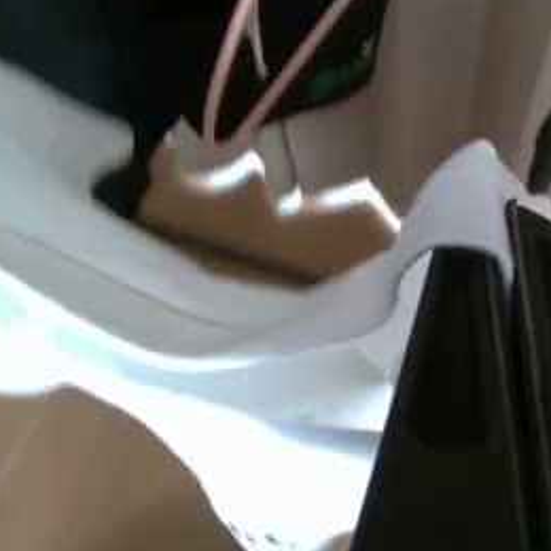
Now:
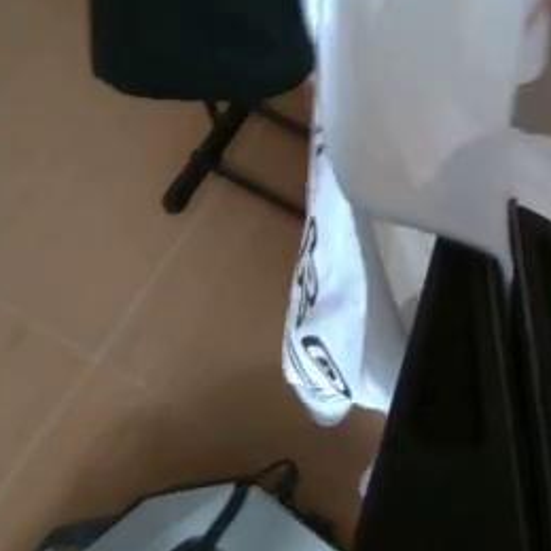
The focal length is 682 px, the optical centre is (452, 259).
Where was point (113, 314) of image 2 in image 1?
out of view
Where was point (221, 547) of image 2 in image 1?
out of view
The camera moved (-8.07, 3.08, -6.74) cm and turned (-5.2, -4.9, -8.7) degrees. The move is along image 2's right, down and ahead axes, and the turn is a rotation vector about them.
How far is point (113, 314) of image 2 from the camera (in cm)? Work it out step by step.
Match in image 1: out of view, so can't triangulate
Depth ≈ 130.5 cm
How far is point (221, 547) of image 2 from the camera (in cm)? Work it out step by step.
Match in image 1: out of view, so can't triangulate
Depth ≈ 94.5 cm
